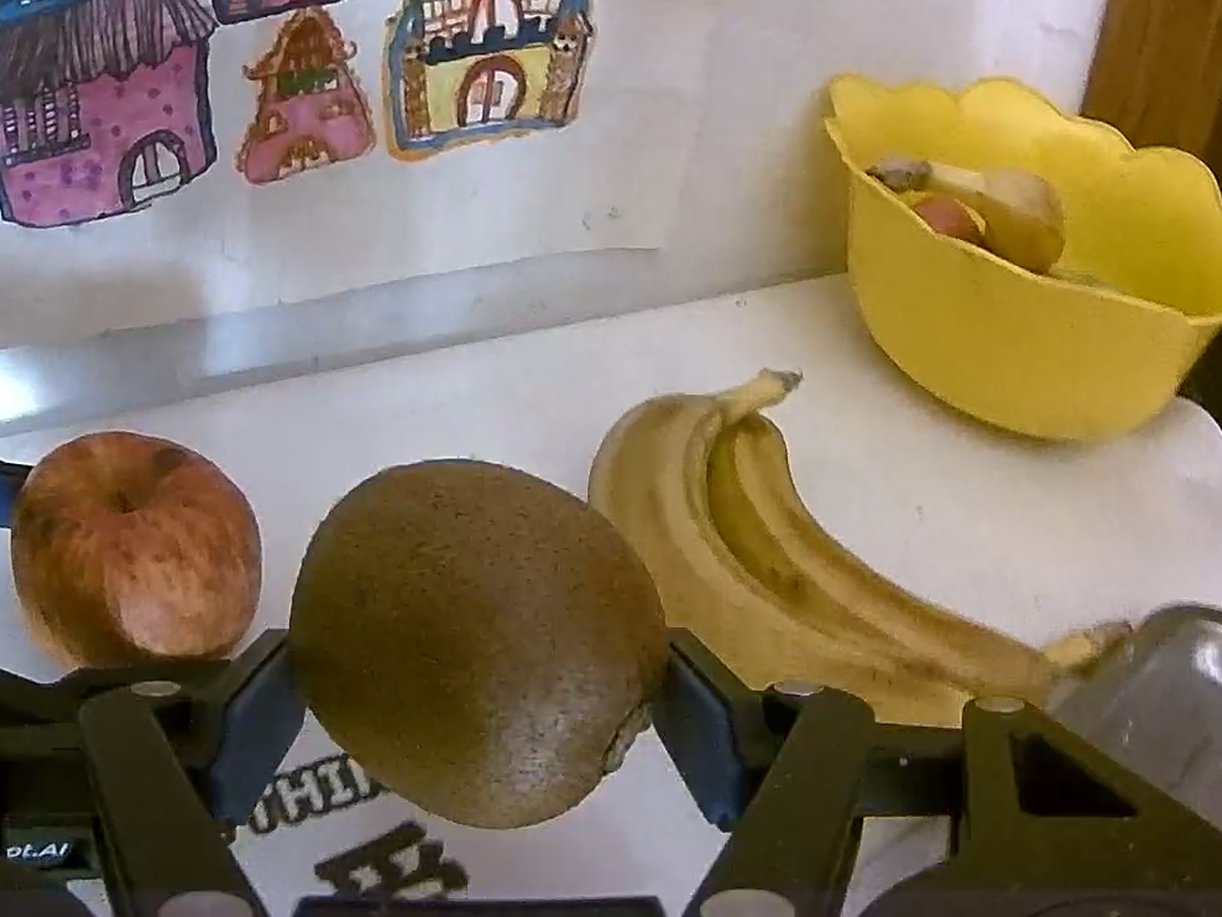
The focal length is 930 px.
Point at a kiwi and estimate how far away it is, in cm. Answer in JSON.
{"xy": [478, 631], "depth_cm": 11.4}
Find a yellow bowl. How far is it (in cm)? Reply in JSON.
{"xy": [1048, 358], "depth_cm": 29.7}
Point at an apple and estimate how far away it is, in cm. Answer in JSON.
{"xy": [134, 547], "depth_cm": 19.6}
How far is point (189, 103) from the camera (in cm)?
27.4
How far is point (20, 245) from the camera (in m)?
0.270
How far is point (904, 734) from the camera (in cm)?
8.6
